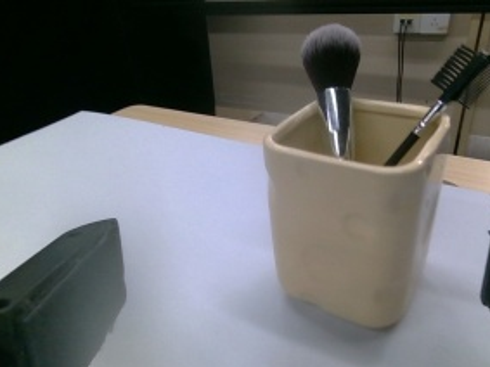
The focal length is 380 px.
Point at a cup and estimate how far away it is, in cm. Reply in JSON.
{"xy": [352, 234], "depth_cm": 18.0}
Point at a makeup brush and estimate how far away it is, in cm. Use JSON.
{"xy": [331, 52], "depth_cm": 21.0}
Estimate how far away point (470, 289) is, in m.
0.238
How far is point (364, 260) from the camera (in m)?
0.186
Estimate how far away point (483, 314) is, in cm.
22.2
